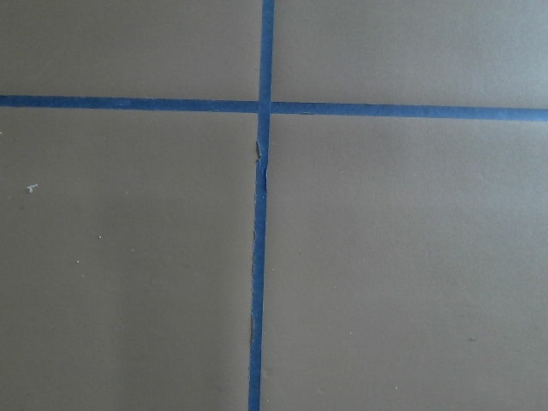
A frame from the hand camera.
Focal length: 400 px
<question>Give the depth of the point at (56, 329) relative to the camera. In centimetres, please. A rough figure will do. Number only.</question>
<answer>35</answer>
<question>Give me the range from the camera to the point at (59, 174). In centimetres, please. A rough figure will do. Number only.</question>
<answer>34</answer>
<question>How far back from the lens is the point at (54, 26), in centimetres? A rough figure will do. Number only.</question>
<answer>34</answer>
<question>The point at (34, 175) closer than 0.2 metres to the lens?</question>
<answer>Nope.</answer>
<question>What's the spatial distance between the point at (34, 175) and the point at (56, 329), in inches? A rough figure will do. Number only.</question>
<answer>5</answer>
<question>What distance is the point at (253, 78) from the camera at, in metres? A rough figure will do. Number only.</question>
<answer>0.34</answer>
